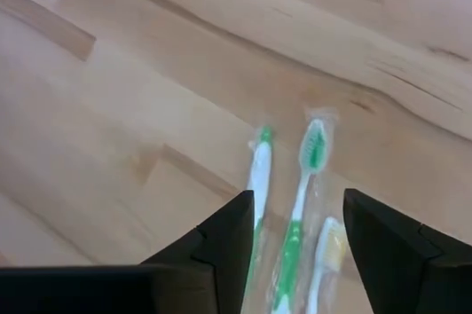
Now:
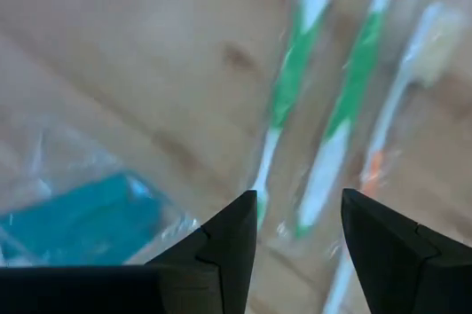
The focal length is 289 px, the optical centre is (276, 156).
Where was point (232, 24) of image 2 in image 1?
hidden
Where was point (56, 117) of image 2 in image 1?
hidden
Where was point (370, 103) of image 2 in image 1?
[300, 284]
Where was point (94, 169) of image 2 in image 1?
out of view
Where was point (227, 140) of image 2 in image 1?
hidden
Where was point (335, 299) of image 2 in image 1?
out of view
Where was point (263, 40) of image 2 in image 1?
hidden
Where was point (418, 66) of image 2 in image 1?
[329, 258]
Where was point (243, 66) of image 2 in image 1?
hidden
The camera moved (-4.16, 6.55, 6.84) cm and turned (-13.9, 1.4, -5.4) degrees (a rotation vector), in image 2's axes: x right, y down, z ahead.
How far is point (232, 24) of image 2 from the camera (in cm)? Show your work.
In image 1: hidden, so can't triangulate
Depth by eye ~ 14.7 cm
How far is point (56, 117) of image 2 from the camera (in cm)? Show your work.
In image 1: hidden, so can't triangulate
Depth by eye ~ 18.8 cm
